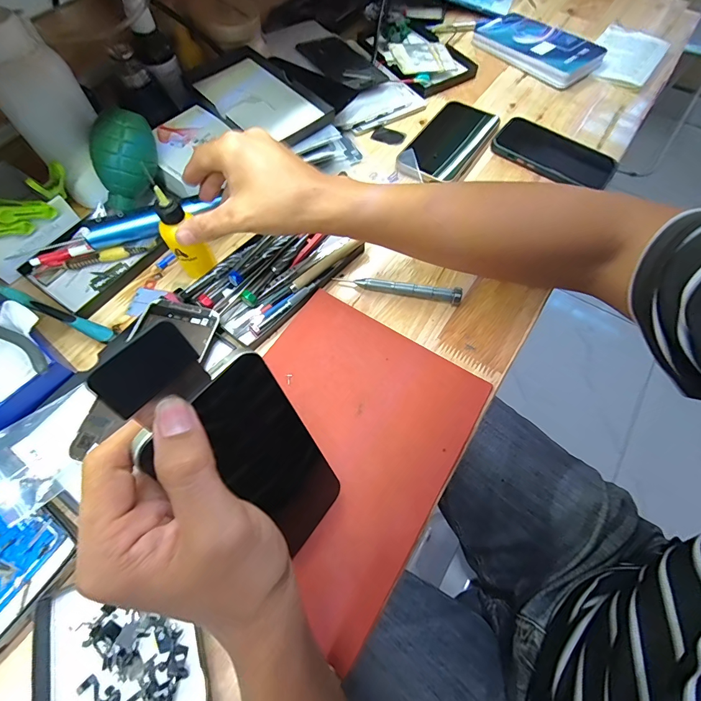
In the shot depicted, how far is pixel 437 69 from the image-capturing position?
55.2 cm

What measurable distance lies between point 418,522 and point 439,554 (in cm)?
72.4

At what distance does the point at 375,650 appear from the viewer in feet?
1.14

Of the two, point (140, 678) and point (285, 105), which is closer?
point (140, 678)

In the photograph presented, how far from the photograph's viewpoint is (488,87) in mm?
564

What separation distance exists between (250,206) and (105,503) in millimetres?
227

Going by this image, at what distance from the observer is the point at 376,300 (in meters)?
0.39

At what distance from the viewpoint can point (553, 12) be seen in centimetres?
69.7

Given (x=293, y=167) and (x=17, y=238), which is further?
(x=17, y=238)

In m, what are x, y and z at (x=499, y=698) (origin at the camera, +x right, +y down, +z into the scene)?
(0.143, 0.334, 0.358)

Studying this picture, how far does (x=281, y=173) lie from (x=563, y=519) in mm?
448

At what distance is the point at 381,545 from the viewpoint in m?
0.29

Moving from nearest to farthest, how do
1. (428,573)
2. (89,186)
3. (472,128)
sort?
(89,186), (472,128), (428,573)

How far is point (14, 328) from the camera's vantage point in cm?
33.1

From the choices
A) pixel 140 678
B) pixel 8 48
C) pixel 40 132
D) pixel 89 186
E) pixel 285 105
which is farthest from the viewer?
pixel 285 105

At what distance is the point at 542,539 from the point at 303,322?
0.36 metres

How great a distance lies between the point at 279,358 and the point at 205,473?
0.20 m

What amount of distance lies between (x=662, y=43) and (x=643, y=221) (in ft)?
1.96

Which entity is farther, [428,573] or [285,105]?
[428,573]

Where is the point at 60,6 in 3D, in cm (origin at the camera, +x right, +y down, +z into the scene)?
(-34.0, -40.4, 43.7)

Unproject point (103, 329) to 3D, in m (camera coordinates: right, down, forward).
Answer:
(-0.238, -0.021, 0.359)

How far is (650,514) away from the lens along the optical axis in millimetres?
1024

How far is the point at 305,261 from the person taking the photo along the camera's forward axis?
0.40m
